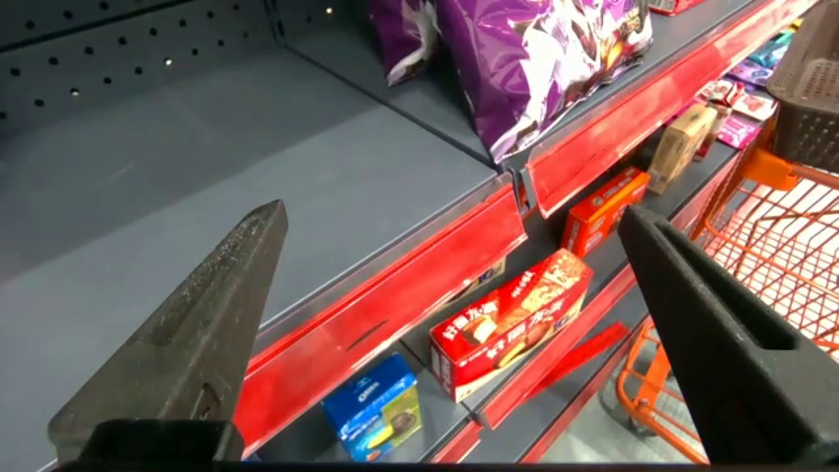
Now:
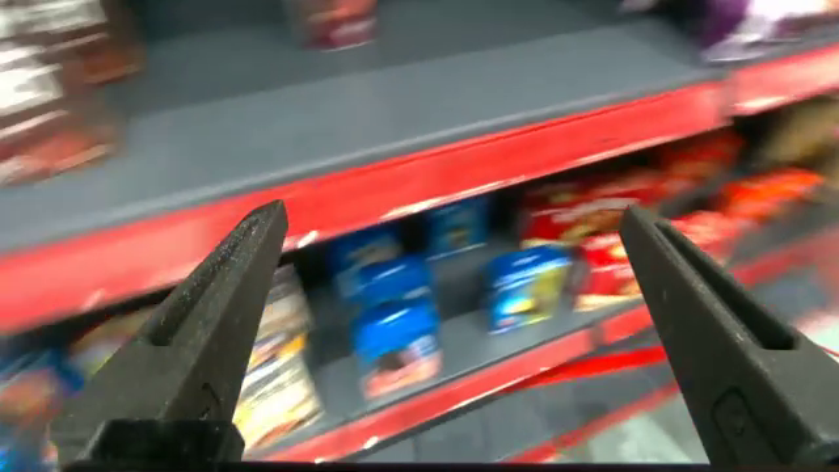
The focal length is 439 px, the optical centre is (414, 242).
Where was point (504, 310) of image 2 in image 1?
[363, 447]
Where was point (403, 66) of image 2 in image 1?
[23, 272]
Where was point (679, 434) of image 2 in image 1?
[605, 449]
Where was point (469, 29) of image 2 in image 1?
[165, 159]
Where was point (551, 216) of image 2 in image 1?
hidden
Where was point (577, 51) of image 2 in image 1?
[318, 173]
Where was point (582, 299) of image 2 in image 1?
[459, 392]
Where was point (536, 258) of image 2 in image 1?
[384, 383]
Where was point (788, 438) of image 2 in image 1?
on the gripper
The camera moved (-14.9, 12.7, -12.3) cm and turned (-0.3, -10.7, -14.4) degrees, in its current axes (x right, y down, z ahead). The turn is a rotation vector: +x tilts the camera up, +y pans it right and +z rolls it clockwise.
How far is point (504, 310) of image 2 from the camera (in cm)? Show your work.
Match in image 1: (363, 447)
Lens distortion: small
Without the rotation = (363, 447) rotated by (0.3, 10.7, 14.4) degrees = (396, 433)
Disparity in y = 433 − 310 = 123 px
Pixels from centre = 433 − 242 = 191 px
Depth = (focal length × move down − pixels from centre × move ahead) ÷ disparity = (439 × 12.7 − 191 × (-12.3)) ÷ 123 = (5575.3 − (-2349.3)) ÷ 123 = 7924.6 ÷ 123 = 64.4 cm
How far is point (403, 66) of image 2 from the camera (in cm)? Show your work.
Match in image 1: (23, 272)
Lens distortion: small
Without the rotation = (23, 272) rotated by (0.3, 10.7, 14.4) degrees = (154, 190)
Disparity in x = 154 − 403 = -249 px
Pixels from centre = 154 − 414 = -260 px
Depth = (focal length × move right − pixels from centre × move ahead) ÷ disparity = (439 × (-14.9) − (-260) × (-12.3)) ÷ (-249) = (-6541.1 − 3198) ÷ (-249) = -9739.1 ÷ (-249) = 39.1 cm
